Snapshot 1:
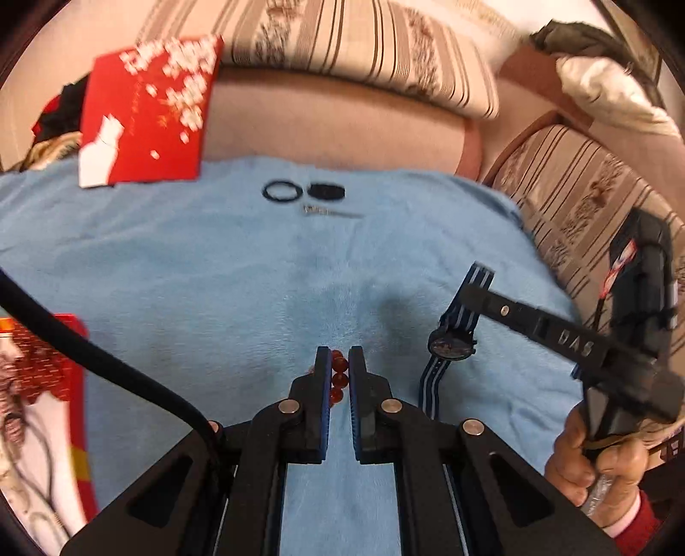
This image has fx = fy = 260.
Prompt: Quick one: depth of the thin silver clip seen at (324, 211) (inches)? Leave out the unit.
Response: 13.9

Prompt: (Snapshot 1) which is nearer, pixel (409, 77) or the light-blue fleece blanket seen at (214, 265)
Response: light-blue fleece blanket seen at (214, 265)

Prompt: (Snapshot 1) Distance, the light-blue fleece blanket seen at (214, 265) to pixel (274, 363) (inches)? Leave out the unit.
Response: 4.8

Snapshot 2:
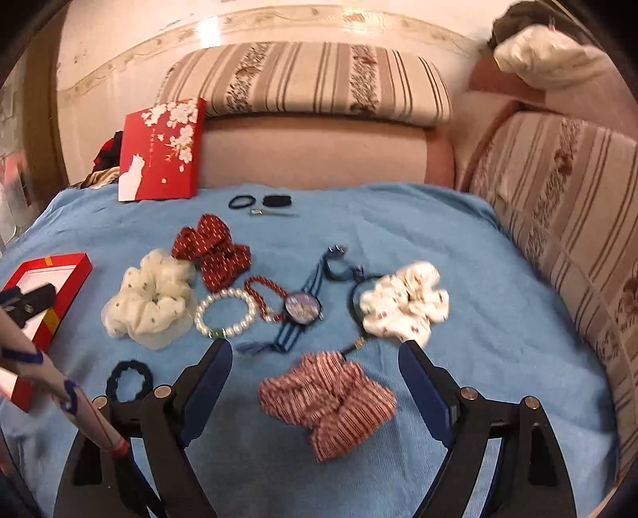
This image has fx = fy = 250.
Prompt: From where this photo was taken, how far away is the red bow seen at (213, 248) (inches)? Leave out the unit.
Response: 10.3

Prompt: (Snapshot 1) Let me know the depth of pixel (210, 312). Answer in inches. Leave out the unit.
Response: 8.7

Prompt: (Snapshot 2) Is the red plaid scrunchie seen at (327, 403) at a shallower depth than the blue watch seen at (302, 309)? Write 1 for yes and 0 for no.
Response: 1

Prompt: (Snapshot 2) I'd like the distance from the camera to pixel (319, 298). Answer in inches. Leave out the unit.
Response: 10.6

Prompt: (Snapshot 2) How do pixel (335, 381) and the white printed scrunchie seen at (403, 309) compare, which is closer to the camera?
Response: pixel (335, 381)

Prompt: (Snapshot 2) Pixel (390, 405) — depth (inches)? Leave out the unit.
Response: 5.6

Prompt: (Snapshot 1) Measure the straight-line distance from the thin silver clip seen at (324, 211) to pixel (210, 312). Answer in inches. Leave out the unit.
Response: 8.2

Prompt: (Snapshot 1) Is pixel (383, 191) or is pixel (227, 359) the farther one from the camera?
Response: pixel (383, 191)

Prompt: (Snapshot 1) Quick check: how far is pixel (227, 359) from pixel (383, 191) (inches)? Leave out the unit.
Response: 14.7

